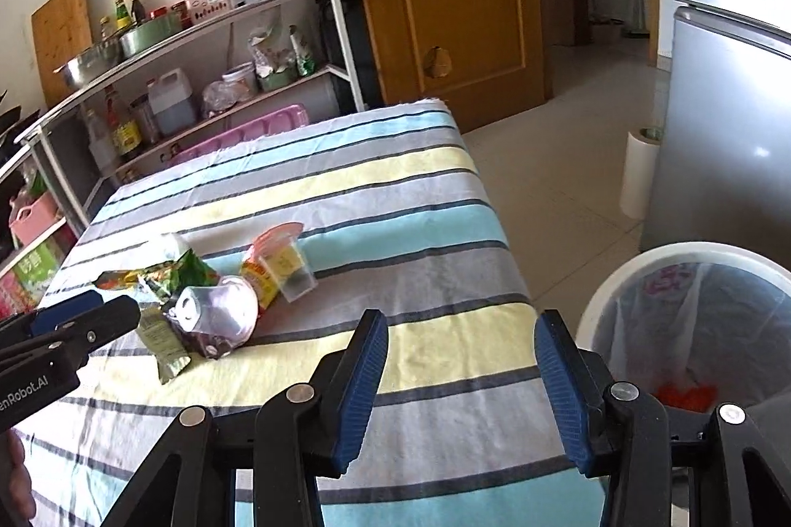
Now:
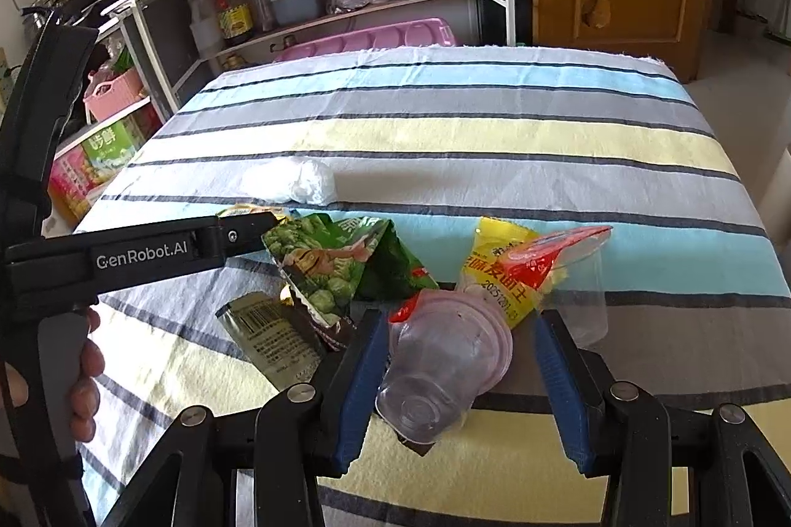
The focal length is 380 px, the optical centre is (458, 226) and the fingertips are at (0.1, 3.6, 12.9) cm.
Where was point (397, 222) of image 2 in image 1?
[220, 260]
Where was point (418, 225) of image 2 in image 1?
[230, 259]
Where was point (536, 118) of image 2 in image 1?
[315, 174]
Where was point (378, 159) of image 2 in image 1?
[216, 227]
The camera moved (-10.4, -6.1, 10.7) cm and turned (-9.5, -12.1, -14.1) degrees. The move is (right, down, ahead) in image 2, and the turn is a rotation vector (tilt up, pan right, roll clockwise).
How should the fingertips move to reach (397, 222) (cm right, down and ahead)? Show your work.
Same point in image 1: (220, 260)
Lens distortion: too large to triangulate
Depth by eye ~ 21.1 cm
Right of the camera = (x - centre x) * depth / focal length = (397 - 458) * 21.1 / 380 = -3.4 cm
Down from the camera = (y - centre y) * depth / focal length = (222 - 226) * 21.1 / 380 = -0.2 cm
Offset = (right, down, depth) - fingertips = (-3.4, -0.2, 21.1) - (0.1, 3.6, 12.9) = (-3.5, -3.8, 8.2) cm
Between the fingers? no
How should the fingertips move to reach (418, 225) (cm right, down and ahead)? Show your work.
Same point in image 1: (230, 259)
Lens distortion: too large to triangulate
Depth by eye ~ 20.7 cm
Right of the camera = (x - centre x) * depth / focal length = (418 - 458) * 20.7 / 380 = -2.2 cm
Down from the camera = (y - centre y) * depth / focal length = (225 - 226) * 20.7 / 380 = -0.1 cm
Offset = (right, down, depth) - fingertips = (-2.2, -0.1, 20.7) - (0.1, 3.6, 12.9) = (-2.3, -3.7, 7.8) cm
Between the fingers? no
